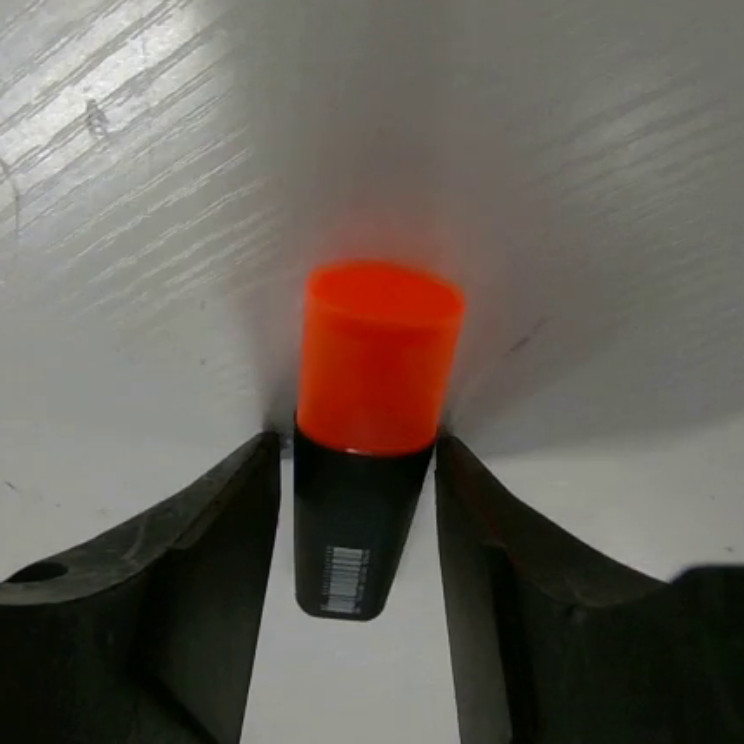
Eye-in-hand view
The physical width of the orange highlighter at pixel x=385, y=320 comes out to 2.6 centimetres.
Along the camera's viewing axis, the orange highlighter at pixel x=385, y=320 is 10.9 centimetres out.
